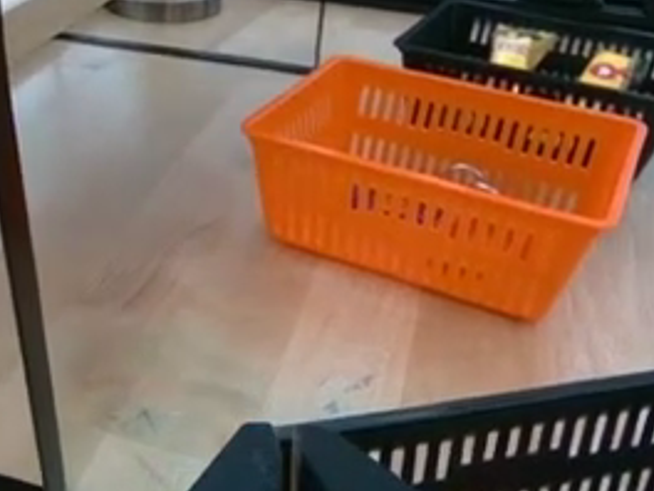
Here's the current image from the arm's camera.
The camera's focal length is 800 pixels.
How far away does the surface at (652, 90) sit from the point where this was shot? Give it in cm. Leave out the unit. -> 51.0
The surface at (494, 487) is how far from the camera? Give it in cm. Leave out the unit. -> 24.0
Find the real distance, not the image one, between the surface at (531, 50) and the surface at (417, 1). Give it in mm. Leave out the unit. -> 231
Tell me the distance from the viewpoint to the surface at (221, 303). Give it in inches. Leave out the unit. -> 13.5
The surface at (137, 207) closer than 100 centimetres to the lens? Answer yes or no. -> Yes
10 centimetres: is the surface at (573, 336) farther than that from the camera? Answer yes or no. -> Yes
